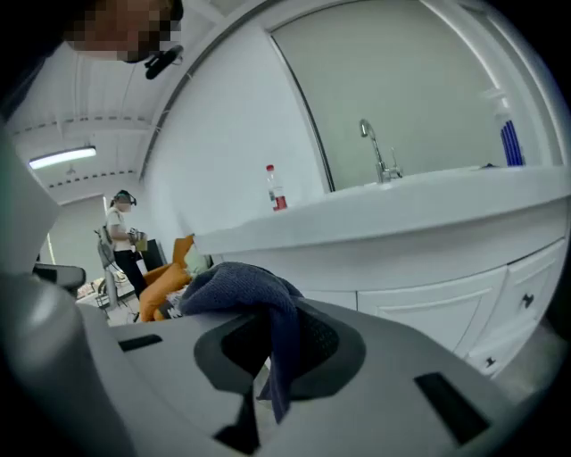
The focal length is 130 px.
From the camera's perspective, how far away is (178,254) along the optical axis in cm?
122.9

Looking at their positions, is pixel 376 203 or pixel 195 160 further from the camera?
pixel 195 160

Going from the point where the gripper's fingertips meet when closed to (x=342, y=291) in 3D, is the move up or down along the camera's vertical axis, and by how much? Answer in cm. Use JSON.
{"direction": "down", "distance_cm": 4.9}

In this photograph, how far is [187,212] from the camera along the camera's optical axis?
1.29 metres

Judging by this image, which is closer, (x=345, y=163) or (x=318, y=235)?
(x=318, y=235)

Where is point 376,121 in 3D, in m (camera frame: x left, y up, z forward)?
(-0.506, 0.607, 0.547)

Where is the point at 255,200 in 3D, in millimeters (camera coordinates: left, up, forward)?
(185, 188, 820)

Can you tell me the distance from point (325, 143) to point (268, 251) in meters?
0.78

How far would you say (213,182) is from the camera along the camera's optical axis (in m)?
0.97

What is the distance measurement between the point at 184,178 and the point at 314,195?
1.39 meters

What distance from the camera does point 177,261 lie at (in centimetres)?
119.4

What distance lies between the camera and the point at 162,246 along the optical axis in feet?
7.43

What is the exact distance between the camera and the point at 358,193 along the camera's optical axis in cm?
12.8

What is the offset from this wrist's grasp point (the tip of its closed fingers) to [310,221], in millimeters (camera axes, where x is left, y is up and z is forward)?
(-37, 63, 53)

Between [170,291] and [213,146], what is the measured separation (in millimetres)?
1153

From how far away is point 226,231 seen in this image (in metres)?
0.23

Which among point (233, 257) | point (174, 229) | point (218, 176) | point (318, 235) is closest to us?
point (318, 235)

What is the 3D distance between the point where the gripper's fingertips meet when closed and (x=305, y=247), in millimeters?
119

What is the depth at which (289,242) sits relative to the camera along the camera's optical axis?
180 millimetres

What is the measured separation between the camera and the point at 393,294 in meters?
0.17

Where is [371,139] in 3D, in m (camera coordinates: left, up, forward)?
(-0.324, 0.342, 0.400)

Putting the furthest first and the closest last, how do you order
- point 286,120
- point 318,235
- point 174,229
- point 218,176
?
point 174,229 > point 218,176 > point 286,120 > point 318,235

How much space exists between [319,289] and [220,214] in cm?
100.5

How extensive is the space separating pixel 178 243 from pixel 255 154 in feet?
4.47

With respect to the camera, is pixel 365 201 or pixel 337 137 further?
pixel 337 137

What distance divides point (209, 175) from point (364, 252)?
119.0cm

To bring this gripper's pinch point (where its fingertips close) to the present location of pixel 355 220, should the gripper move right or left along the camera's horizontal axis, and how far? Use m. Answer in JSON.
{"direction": "right", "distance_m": 0.082}
